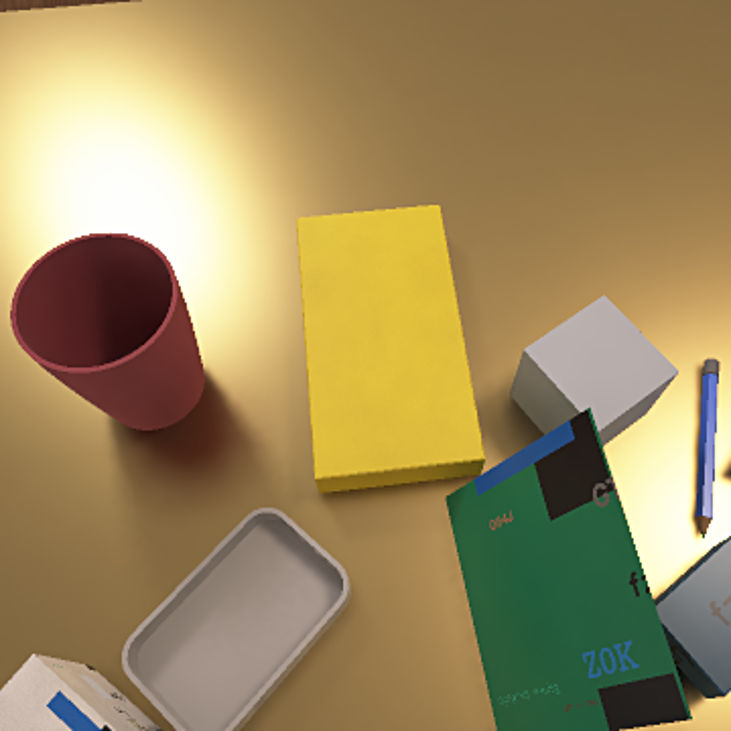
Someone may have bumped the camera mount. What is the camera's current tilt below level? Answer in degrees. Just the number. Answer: 64
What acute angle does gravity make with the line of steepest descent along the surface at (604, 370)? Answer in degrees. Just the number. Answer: 90
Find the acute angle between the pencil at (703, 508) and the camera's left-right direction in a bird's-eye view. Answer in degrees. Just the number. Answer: 76
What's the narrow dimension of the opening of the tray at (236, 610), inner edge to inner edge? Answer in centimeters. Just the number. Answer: 6
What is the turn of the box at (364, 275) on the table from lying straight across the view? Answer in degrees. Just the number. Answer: 84
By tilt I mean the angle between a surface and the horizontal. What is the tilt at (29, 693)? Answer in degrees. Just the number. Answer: 0
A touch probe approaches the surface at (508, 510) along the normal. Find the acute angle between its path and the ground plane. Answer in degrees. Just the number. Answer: 30
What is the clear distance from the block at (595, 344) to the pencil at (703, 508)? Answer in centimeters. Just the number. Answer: 3
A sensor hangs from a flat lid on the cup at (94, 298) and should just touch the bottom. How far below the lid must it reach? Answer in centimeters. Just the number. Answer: 9
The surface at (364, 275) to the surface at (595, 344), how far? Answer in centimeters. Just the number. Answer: 14
